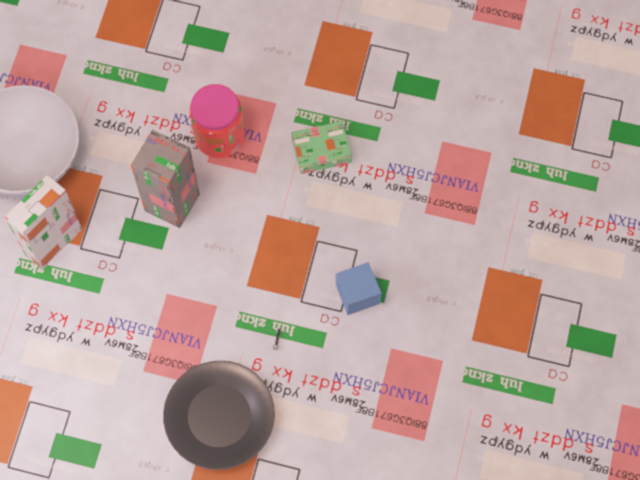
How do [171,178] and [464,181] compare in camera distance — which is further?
[464,181]

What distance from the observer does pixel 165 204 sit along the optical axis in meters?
2.40

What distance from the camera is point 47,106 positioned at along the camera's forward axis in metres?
2.52

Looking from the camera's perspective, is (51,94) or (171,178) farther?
(51,94)

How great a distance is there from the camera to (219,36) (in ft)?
8.54

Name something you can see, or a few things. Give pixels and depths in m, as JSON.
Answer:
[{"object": "plate", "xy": [218, 415], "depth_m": 2.361}, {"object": "cube", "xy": [358, 288], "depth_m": 2.379}]

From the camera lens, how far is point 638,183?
250.4 cm

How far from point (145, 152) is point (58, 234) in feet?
0.73

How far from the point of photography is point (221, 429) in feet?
7.72

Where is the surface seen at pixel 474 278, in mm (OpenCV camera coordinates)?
(254, 63, 2445)

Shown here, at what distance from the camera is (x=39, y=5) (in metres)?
2.63

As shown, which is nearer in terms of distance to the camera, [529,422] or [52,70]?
[529,422]

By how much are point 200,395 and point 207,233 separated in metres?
0.28

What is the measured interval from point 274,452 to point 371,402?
0.571 feet

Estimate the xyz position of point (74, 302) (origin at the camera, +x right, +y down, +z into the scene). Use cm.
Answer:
(-40.2, 10.2, 243.2)

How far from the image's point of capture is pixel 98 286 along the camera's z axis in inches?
96.12

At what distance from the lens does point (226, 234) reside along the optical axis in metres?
2.47

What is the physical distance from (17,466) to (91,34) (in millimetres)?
770
